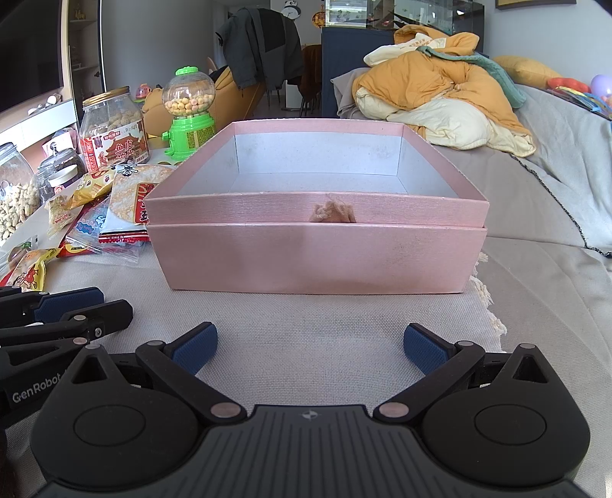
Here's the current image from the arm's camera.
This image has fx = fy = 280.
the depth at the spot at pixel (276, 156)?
The depth is 31.3 cm.
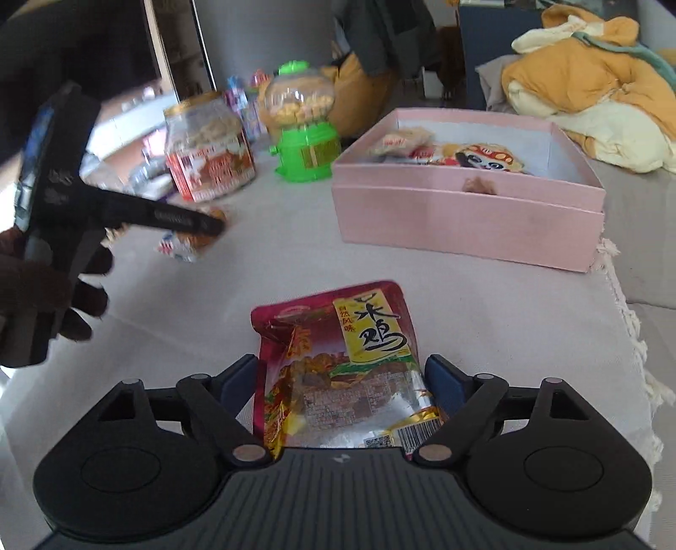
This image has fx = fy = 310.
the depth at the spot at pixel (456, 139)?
The depth is 32.8 cm.
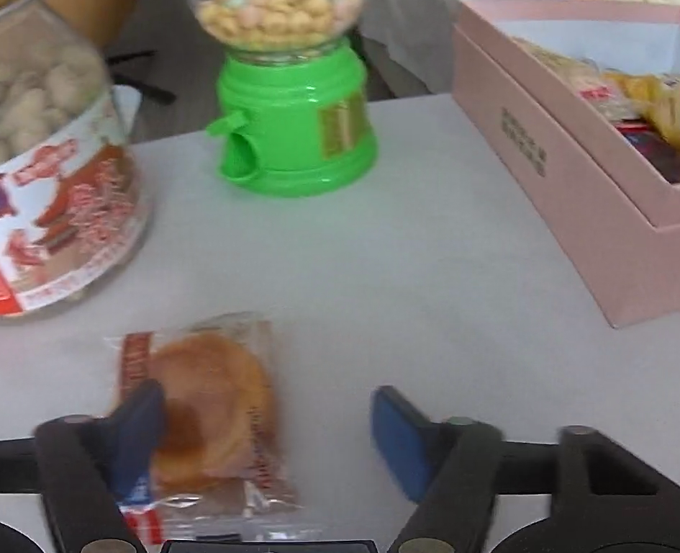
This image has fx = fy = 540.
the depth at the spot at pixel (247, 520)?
The depth is 13.1 cm.
